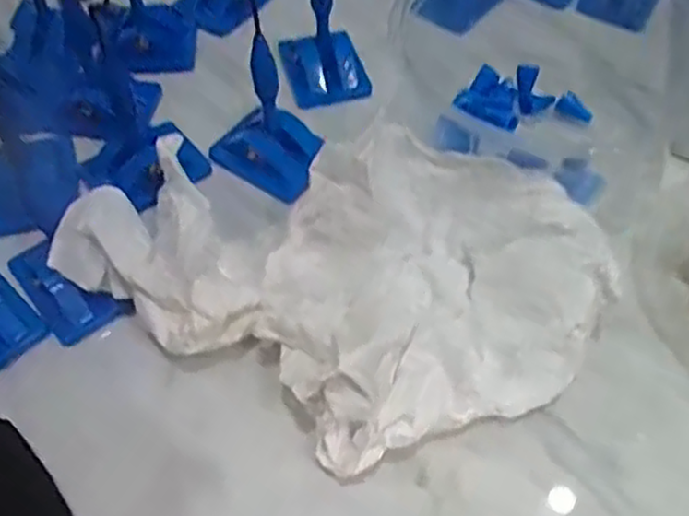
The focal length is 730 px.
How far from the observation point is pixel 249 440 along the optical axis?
233 mm

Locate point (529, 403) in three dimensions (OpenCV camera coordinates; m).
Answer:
(0.059, 0.046, 0.231)

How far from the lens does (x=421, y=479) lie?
8.92 inches

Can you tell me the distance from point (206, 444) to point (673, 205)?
0.662 feet

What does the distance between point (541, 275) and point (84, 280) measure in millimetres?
150

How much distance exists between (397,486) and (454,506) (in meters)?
0.02

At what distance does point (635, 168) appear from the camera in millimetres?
300

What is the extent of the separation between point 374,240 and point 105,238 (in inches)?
3.45

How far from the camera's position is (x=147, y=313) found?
23.8 centimetres

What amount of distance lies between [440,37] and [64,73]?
0.559 ft

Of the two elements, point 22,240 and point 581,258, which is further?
point 22,240

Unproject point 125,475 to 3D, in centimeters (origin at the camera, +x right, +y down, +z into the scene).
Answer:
(-6.6, 6.6, 22.4)

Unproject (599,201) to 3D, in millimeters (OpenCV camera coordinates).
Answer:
(102, -23, 288)

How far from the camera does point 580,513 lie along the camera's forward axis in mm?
219

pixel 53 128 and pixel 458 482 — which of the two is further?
pixel 53 128

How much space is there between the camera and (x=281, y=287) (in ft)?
0.79

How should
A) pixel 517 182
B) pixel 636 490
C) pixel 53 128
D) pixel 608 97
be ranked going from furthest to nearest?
pixel 608 97 > pixel 53 128 > pixel 517 182 > pixel 636 490

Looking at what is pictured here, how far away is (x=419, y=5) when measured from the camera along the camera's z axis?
1.180 feet

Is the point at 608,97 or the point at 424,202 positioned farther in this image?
the point at 608,97

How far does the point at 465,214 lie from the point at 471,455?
0.275ft

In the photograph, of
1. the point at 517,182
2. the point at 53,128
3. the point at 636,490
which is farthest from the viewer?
the point at 53,128

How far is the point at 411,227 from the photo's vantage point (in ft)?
0.87

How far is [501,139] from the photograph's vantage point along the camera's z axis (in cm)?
29.7
